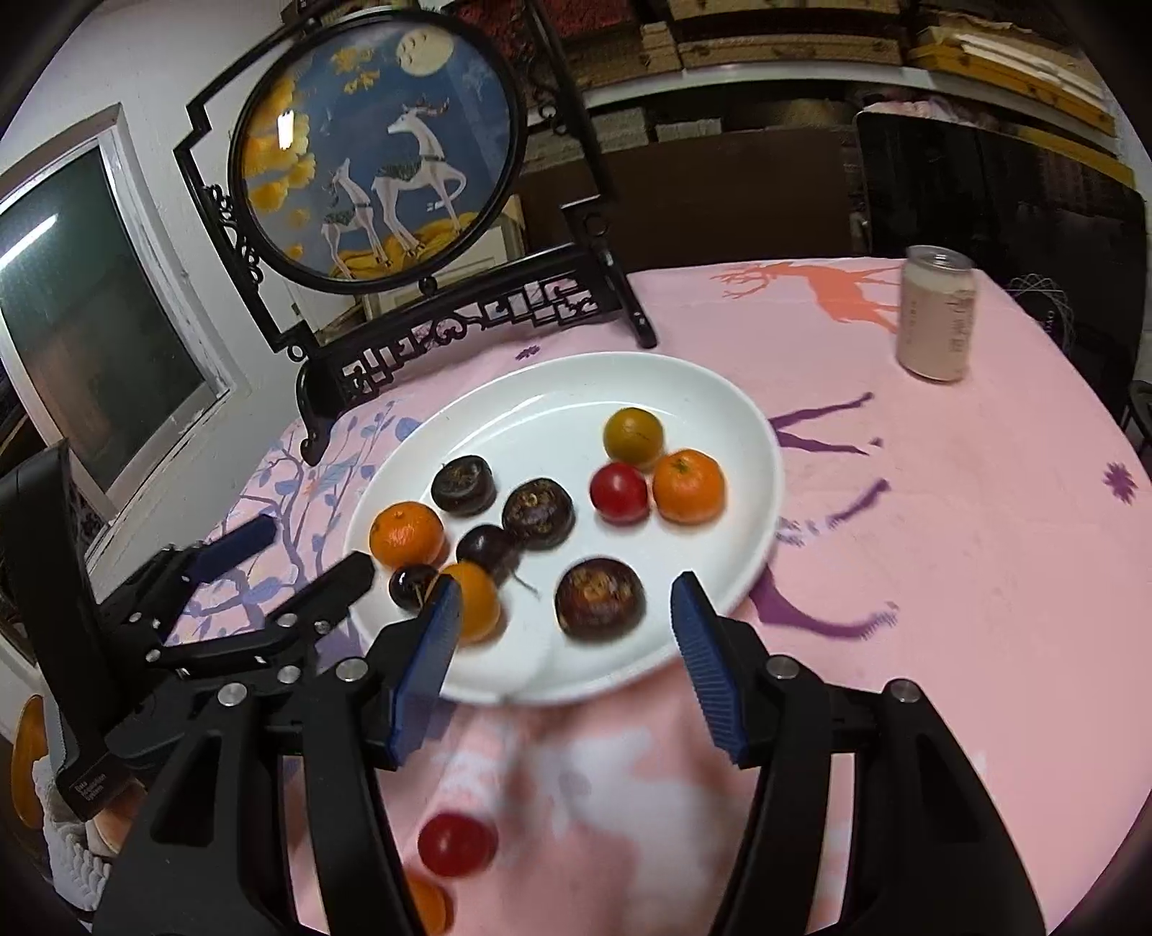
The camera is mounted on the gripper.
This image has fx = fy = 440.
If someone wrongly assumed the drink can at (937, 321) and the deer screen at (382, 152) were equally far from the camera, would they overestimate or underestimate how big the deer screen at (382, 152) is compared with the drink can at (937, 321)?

underestimate

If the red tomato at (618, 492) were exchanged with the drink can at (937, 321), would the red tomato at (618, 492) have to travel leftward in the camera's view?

no

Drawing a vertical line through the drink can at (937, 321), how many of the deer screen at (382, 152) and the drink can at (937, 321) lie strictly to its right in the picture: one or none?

none

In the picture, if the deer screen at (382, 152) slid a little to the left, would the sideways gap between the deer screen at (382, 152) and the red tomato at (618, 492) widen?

yes

